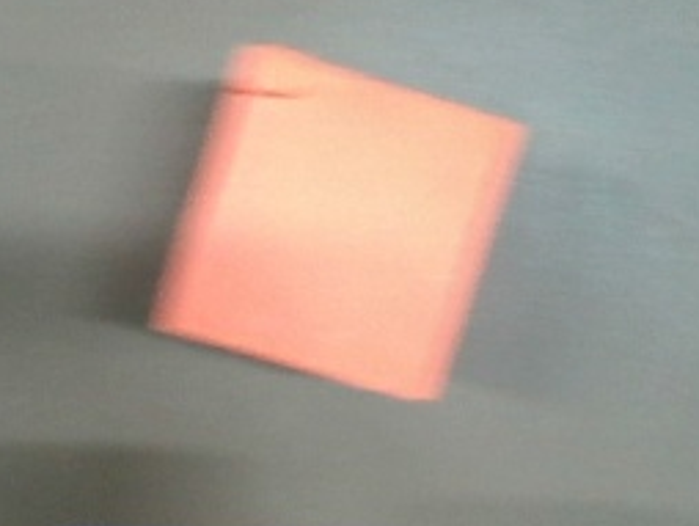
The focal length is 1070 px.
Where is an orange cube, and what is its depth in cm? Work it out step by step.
Position in the image: (350, 191)
Edges: (292, 367), (383, 84)
Size in the image = √((383 − 292)² + (367 − 84)²) = 297 px
Physical size ≈ 6.2 cm
Depth = focal length × physical size / size in the image = 1070 × 6.2 / 297 = 22.3 cm
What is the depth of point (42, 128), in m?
0.275
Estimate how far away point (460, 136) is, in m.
0.220
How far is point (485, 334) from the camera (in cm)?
28.5
